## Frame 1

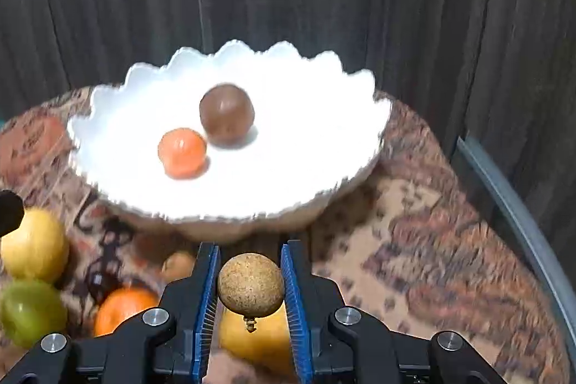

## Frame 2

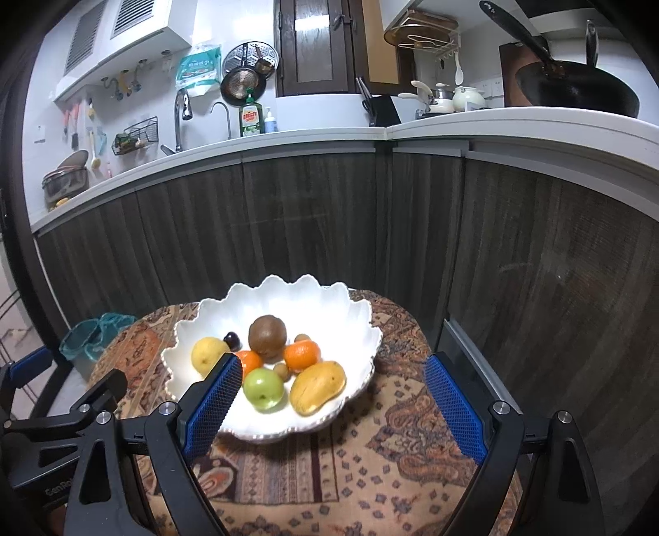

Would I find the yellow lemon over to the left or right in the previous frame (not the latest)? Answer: Left.
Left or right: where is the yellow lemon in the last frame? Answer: Left.
